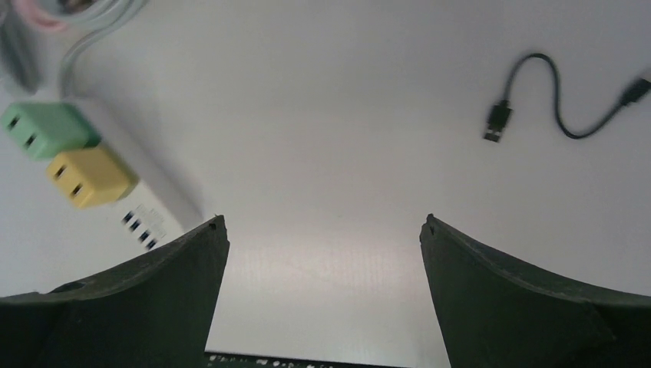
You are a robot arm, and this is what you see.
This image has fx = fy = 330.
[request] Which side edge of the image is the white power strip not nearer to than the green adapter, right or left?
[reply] Left.
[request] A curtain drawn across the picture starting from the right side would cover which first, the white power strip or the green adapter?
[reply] The white power strip.
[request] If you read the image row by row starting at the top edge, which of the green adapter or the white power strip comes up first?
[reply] The green adapter.
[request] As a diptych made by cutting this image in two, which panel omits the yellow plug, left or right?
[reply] Right.
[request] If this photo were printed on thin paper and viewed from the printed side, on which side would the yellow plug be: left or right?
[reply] Left.
